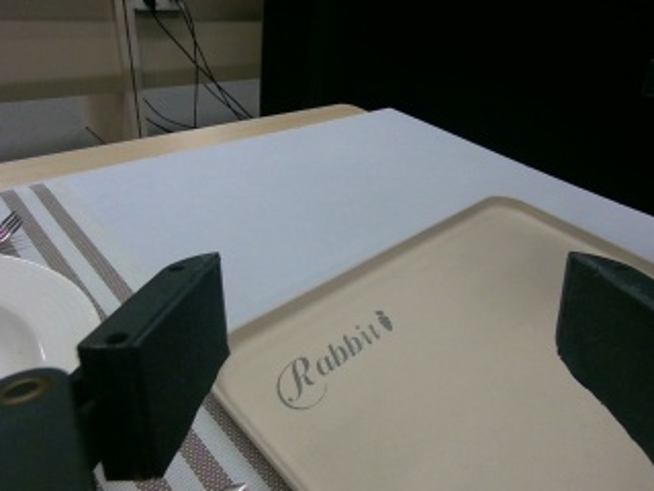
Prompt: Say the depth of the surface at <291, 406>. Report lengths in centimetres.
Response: ~24.8 cm

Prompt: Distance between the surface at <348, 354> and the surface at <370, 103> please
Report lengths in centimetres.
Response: ~110.1 cm

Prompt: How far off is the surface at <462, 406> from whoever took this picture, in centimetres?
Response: ~25.9 cm

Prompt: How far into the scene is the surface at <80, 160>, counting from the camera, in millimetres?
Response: ~488 mm

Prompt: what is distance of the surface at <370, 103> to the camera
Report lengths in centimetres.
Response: ~126.8 cm

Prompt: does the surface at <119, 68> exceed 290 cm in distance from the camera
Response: no

